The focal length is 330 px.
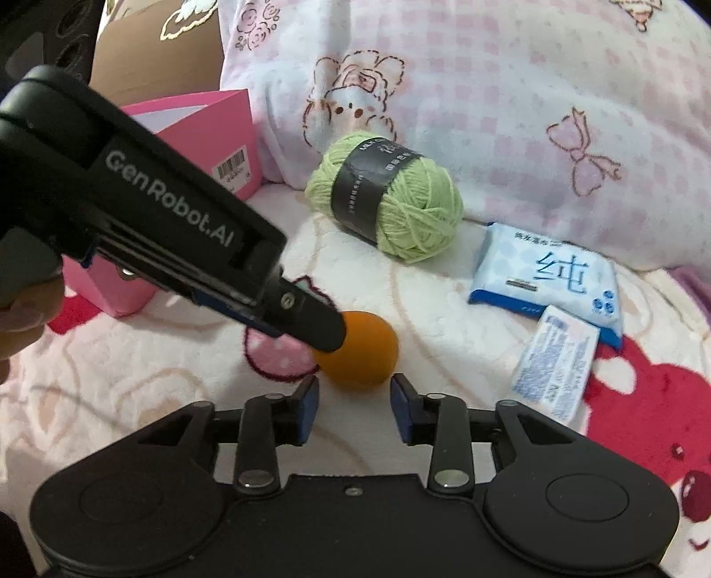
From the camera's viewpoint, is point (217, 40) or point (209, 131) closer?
point (209, 131)

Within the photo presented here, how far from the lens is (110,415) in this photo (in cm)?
15.6

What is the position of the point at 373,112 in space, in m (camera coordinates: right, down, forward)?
(0.018, -0.172, 0.254)

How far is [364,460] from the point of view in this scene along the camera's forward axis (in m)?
0.15

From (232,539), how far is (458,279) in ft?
0.71

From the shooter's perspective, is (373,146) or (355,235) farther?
(355,235)

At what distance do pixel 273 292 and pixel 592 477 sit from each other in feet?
0.32

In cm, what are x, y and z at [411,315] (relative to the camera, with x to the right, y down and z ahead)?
(3.7, 0.4, 20.8)

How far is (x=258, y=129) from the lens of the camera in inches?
11.15

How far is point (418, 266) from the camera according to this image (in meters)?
0.24

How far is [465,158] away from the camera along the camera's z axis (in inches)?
9.73

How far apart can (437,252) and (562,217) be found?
124 millimetres

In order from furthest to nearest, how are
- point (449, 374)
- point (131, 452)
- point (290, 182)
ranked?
1. point (290, 182)
2. point (449, 374)
3. point (131, 452)

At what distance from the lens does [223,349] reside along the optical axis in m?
0.19

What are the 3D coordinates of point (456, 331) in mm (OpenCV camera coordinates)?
(64, 14, 199)

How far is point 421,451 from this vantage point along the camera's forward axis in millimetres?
152

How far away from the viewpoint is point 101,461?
0.160 ft

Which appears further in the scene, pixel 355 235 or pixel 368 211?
pixel 355 235

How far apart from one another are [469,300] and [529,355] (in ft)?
0.20

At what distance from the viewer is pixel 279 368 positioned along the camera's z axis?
0.19 metres

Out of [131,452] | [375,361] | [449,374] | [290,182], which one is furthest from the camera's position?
[290,182]

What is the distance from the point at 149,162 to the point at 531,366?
0.18 m

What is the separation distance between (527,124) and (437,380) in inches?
8.55
